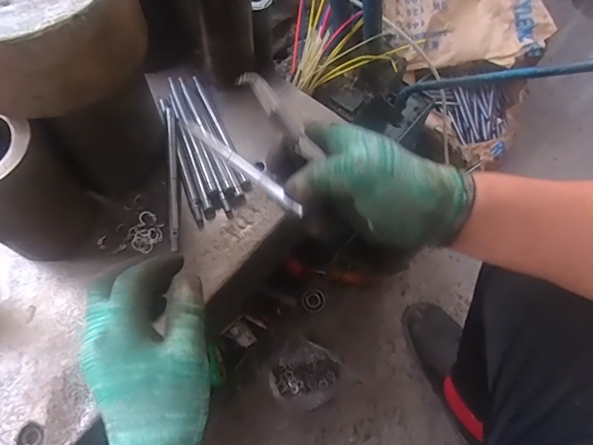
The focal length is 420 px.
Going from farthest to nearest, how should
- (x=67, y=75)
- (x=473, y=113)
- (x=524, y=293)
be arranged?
(x=473, y=113)
(x=524, y=293)
(x=67, y=75)

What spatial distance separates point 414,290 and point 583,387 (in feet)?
1.61

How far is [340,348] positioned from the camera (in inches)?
32.26

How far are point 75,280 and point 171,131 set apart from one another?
0.602ft

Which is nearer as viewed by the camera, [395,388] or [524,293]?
[524,293]

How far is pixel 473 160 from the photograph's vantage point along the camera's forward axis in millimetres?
970

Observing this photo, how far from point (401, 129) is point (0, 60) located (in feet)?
2.00

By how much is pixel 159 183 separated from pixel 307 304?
46.9 cm

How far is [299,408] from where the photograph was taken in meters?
0.71

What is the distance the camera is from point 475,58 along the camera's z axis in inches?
35.56

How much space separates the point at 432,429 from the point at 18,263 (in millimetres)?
708

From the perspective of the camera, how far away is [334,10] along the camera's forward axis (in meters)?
0.59

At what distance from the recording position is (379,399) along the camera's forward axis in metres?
0.78

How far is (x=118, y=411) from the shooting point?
0.893ft

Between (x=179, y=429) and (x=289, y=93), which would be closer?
(x=179, y=429)

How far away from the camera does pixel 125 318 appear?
0.914ft

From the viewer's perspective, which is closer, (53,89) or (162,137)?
(53,89)

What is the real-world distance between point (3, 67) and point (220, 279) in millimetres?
242

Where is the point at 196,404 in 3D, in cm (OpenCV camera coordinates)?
(-6.6, 12.1, 28.0)

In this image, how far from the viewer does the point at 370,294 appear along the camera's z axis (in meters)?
0.87

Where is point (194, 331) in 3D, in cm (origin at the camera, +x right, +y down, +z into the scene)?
(-7.1, 7.6, 29.4)

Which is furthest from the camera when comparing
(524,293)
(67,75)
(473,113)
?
(473,113)

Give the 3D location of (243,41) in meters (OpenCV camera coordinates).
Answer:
(-0.062, -0.211, 0.493)
